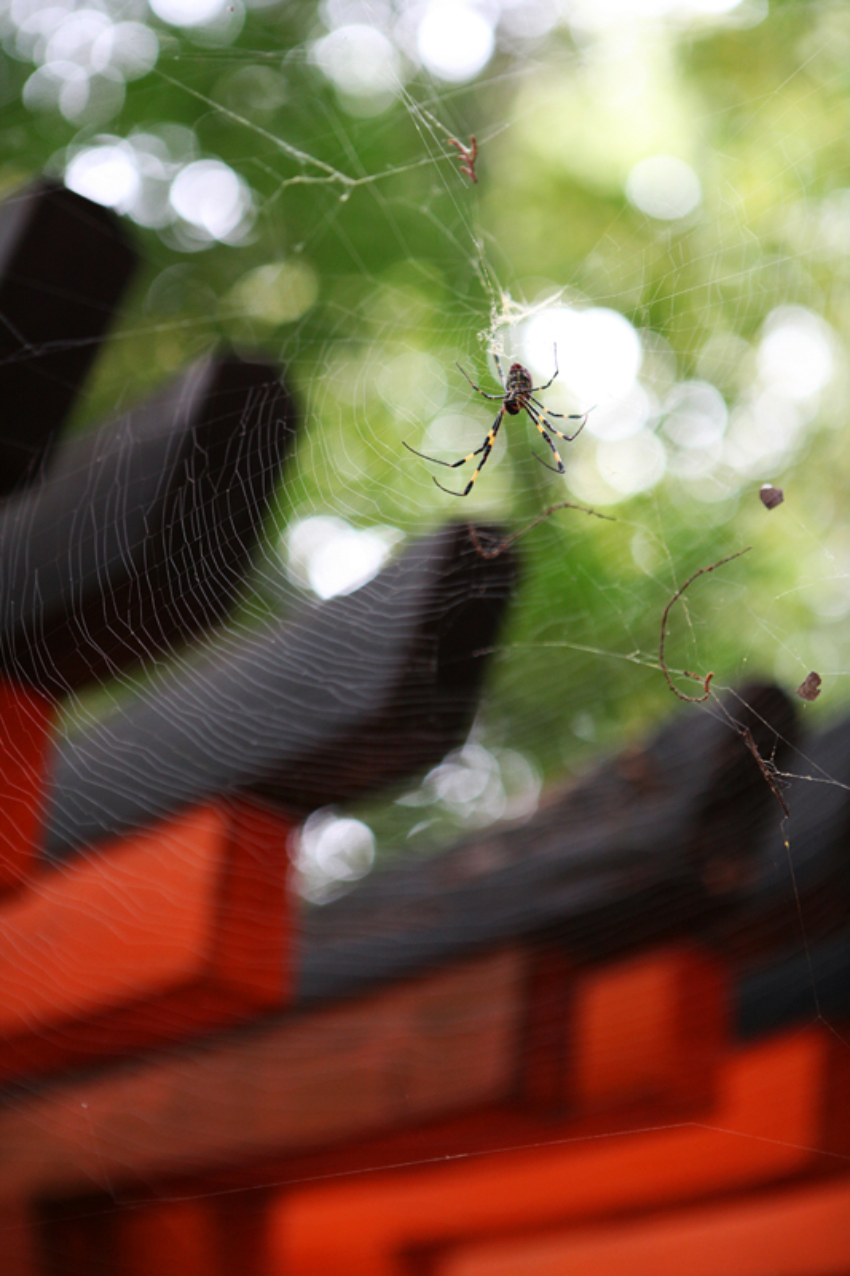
the debris caught in web near <664, 634> camera distance - 46 centimetres
